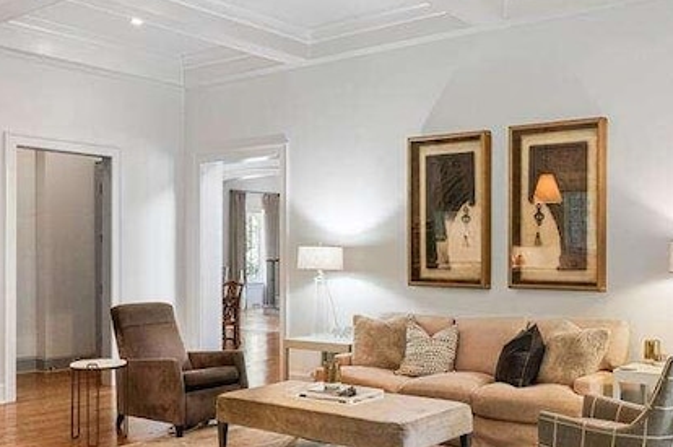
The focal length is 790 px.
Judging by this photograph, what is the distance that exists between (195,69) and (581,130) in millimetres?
4140

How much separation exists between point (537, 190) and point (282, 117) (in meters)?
2.78

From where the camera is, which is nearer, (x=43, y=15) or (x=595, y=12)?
(x=595, y=12)

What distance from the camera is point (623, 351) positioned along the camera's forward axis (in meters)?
5.22

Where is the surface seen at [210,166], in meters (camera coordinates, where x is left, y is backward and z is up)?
(1.32, -8.32, 0.59)

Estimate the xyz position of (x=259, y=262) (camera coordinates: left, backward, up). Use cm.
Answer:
(170, -1732, -86)

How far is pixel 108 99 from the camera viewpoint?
768cm

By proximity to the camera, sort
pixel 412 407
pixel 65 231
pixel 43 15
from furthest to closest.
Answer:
1. pixel 65 231
2. pixel 43 15
3. pixel 412 407

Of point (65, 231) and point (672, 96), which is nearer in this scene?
point (672, 96)

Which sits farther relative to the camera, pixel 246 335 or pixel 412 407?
pixel 246 335

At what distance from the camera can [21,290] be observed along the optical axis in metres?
8.51

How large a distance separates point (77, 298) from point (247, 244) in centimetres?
816

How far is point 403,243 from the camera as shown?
663cm

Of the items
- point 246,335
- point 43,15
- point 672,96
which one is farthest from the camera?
point 246,335

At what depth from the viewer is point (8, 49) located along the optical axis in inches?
269

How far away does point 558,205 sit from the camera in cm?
570

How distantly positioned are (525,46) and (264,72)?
2.72 m

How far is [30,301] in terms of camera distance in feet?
28.0

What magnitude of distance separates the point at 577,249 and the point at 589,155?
675 millimetres

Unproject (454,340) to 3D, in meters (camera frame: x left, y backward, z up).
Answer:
(-0.87, -5.73, -0.86)

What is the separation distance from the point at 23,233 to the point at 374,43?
4.45 m

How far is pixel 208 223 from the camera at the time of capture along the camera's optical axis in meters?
8.34

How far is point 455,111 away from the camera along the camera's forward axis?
20.8ft
